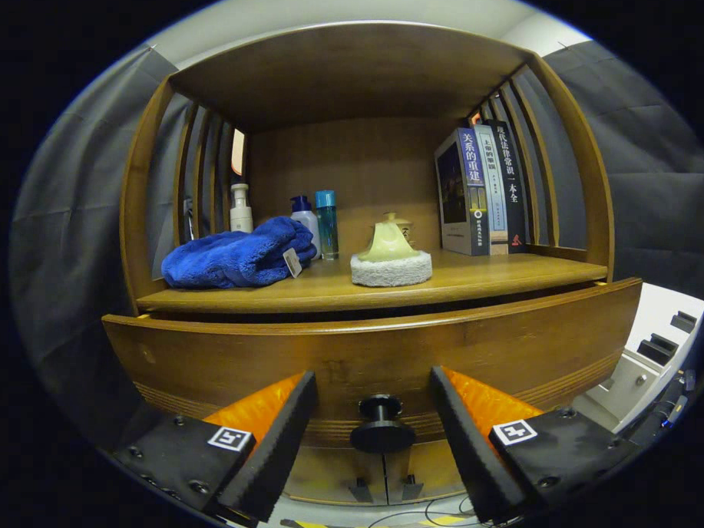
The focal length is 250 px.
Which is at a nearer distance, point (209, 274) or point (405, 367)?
point (405, 367)

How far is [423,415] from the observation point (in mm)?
145

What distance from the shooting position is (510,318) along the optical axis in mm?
136

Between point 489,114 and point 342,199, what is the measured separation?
1.320 feet

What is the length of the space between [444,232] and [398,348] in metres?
0.423

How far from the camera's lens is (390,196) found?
54.4 cm

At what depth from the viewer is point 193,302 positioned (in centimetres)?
21.9

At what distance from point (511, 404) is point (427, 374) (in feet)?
0.222

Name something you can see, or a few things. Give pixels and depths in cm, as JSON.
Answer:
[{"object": "drawer", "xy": [371, 349], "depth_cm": 14.2}]

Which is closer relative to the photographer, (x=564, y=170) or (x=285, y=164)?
(x=285, y=164)

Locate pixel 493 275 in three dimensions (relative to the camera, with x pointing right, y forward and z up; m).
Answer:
(0.137, 0.217, -0.012)

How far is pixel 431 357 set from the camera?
0.462ft

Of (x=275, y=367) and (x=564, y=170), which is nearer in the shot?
(x=275, y=367)

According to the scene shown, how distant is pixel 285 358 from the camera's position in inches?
5.74

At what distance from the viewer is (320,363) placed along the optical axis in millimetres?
145

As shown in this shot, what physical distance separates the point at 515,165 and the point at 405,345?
1.306 ft

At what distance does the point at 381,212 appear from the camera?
1.806 ft

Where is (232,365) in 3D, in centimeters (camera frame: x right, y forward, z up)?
(-8.6, 15.0, -8.0)
